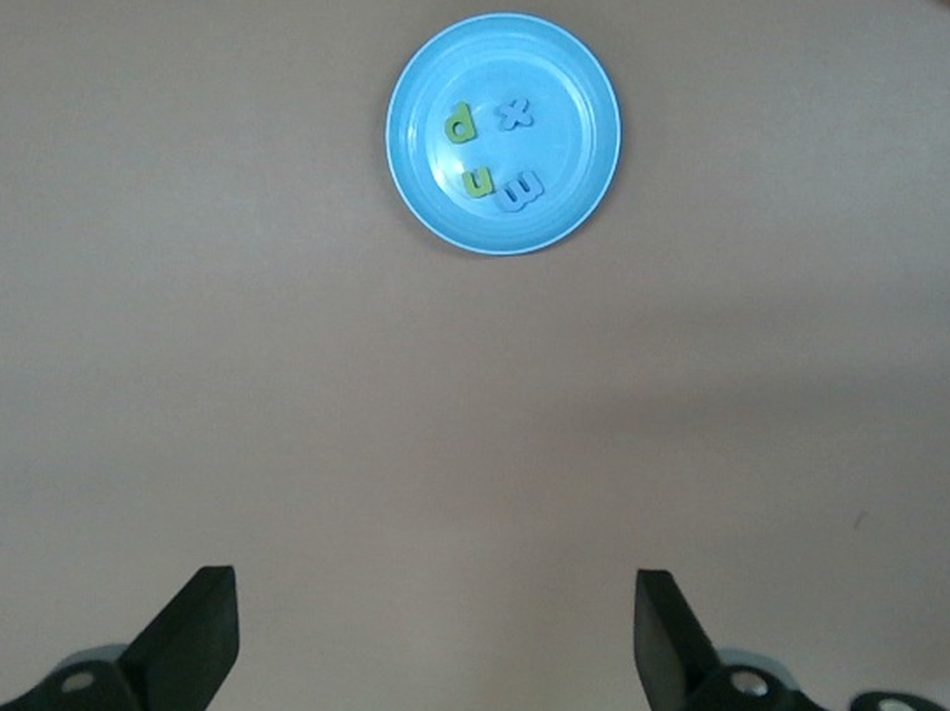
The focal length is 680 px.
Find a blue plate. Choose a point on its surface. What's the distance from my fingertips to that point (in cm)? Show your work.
Where the fingertips would meet: pixel (435, 608), depth ≈ 16.4 cm
Blue plate: pixel (504, 114), depth ≈ 59.1 cm
Forward = object depth - fingertip depth = 59.1 - 16.4 = 42.7 cm
Right of the fingertips ≈ 3.4 cm
Down from the fingertips ≈ -27.1 cm
Total distance = √(forward² + right² + down²) = √(42.7² + 3.4² + (-27.1)²) = 50.7 cm
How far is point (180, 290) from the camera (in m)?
0.633
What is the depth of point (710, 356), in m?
0.623
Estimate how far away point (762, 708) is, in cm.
9.8
